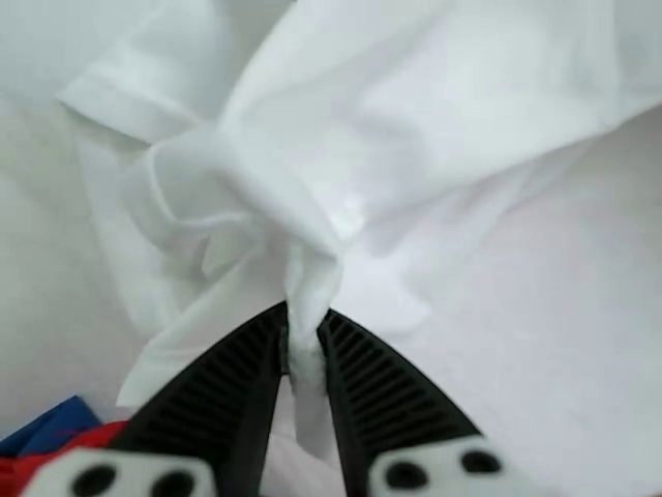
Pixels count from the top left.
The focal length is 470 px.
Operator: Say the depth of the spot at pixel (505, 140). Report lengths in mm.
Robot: 137 mm
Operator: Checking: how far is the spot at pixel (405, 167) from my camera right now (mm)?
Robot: 141 mm
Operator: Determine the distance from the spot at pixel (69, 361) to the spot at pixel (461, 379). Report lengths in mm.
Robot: 153 mm
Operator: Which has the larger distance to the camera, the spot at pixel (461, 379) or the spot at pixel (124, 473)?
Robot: The spot at pixel (461, 379)
